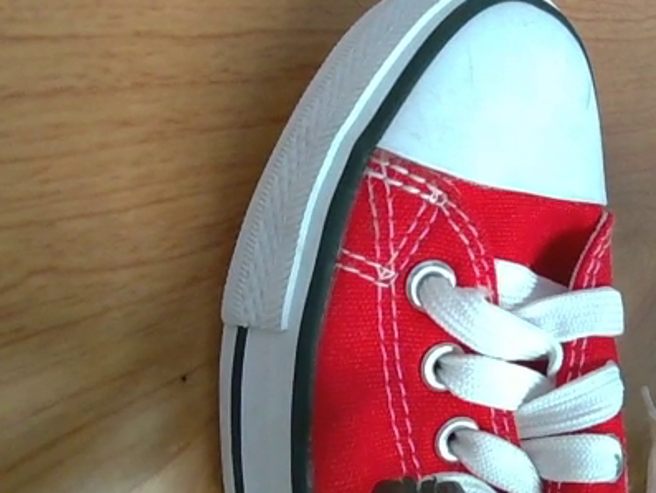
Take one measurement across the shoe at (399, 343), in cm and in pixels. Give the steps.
Actual size: about 8.4 cm
Opposite edges: (222, 364), (622, 317)
Size in pixels = sqrt((622 - 222)^2 + (364 - 317)^2) = 403 px
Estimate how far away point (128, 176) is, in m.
0.12
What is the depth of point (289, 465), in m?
0.11
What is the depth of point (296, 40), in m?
0.14
